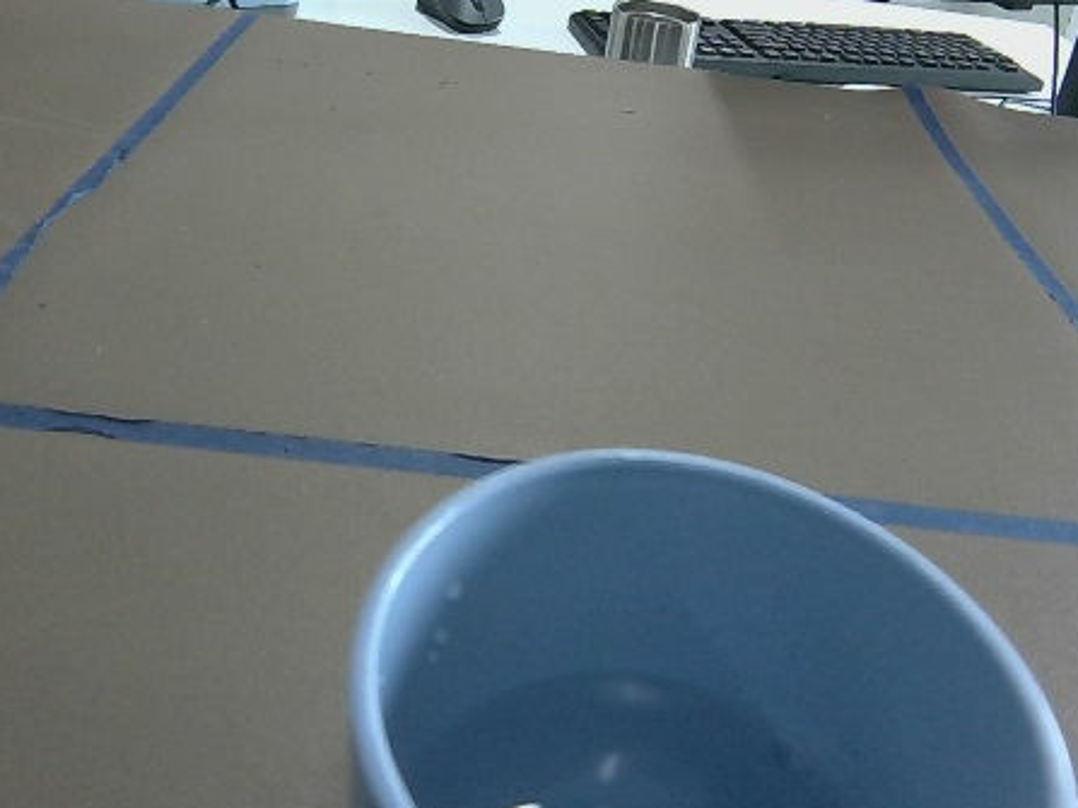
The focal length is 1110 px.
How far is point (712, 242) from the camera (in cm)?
46.8
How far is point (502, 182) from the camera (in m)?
0.496
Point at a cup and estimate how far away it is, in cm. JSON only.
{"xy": [623, 645], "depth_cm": 16.8}
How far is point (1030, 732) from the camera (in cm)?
12.4
